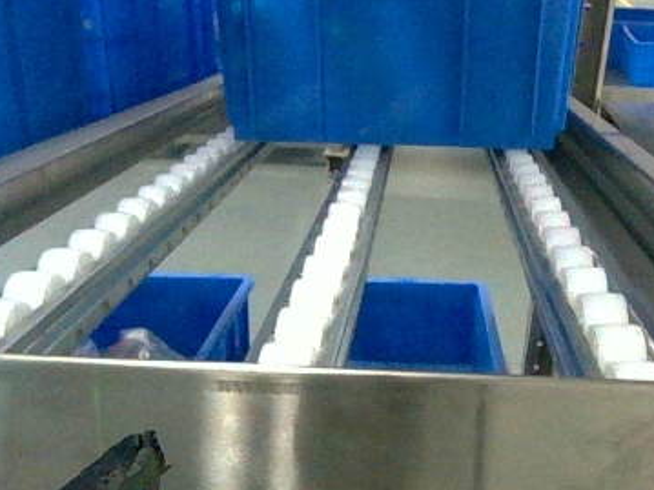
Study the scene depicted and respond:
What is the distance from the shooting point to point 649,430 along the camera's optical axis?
227mm

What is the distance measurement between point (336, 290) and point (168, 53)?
63.8 cm

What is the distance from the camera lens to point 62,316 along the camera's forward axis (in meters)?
0.391

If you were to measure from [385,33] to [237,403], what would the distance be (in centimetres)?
49.5

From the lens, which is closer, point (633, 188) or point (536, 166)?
point (633, 188)

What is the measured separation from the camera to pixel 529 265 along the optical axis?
0.465 metres

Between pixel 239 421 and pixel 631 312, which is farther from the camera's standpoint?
pixel 631 312

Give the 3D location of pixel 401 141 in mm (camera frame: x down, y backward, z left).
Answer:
(-98, -700, -72)

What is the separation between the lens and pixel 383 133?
2.306ft

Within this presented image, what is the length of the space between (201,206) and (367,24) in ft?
0.736

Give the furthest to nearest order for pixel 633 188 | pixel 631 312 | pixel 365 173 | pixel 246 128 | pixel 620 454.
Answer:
pixel 246 128, pixel 365 173, pixel 633 188, pixel 631 312, pixel 620 454

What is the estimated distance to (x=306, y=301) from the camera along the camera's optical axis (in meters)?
0.359

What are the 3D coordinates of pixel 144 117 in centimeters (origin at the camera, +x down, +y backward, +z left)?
(-12.4, -74.2, 17.7)

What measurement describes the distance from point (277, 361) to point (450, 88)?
1.430ft

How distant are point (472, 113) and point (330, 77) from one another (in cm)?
13.6

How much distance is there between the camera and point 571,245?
443 mm

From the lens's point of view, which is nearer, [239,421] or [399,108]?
[239,421]

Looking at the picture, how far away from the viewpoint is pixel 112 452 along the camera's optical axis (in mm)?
94

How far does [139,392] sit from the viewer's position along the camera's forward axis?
0.817 ft

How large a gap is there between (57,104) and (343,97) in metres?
0.261

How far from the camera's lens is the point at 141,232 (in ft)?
1.635

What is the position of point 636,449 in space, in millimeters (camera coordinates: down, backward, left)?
(67, -230, -102)

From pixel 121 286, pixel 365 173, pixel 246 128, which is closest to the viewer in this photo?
pixel 121 286
